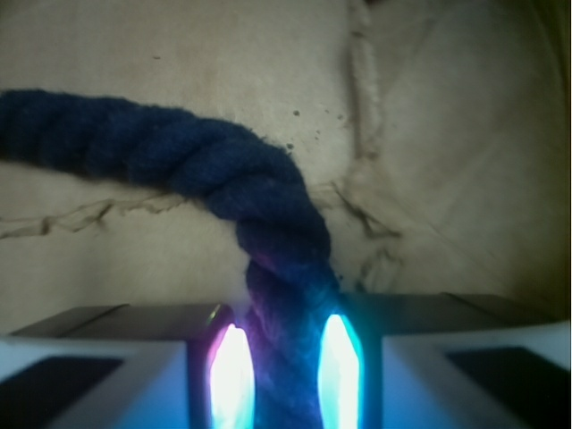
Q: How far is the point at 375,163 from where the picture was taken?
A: Approximately 6.3 cm.
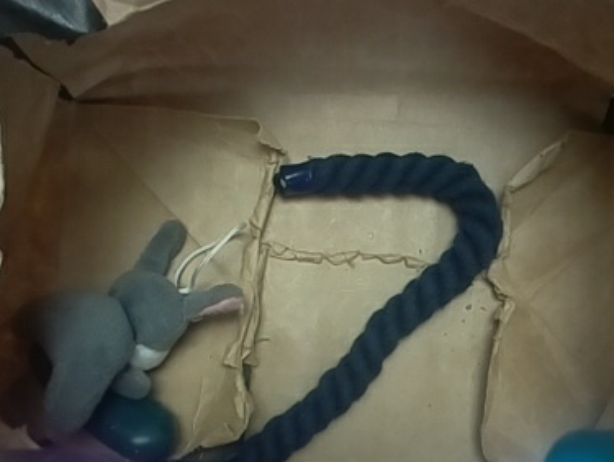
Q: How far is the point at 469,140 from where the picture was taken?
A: Approximately 24.1 cm.
